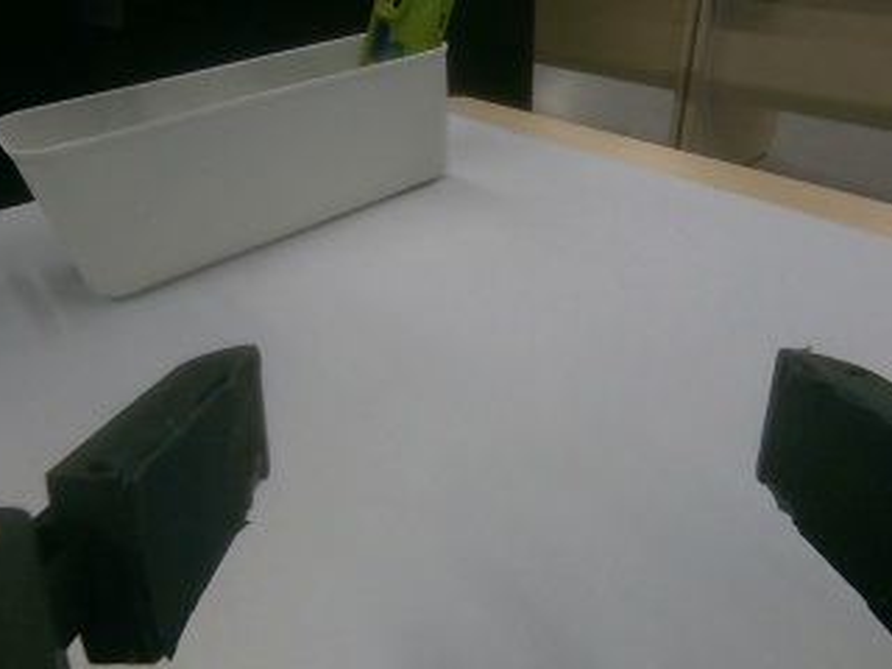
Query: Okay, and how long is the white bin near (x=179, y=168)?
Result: I'd guess 25.7 cm.
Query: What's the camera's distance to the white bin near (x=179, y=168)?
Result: About 33.9 cm from the camera.
